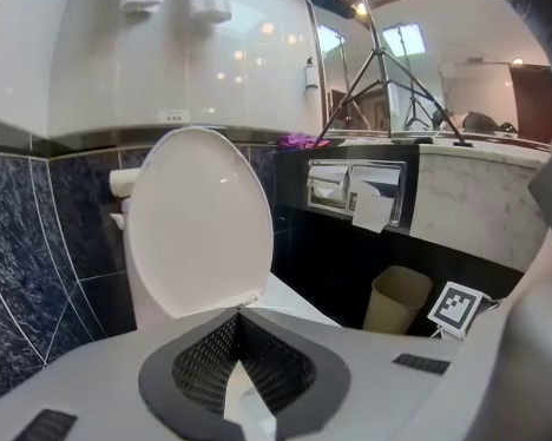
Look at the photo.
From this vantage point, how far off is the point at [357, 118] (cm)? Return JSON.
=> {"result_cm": 94.2}
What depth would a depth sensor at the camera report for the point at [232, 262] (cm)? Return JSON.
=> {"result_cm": 43.0}
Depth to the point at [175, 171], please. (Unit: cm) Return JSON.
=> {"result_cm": 34.1}
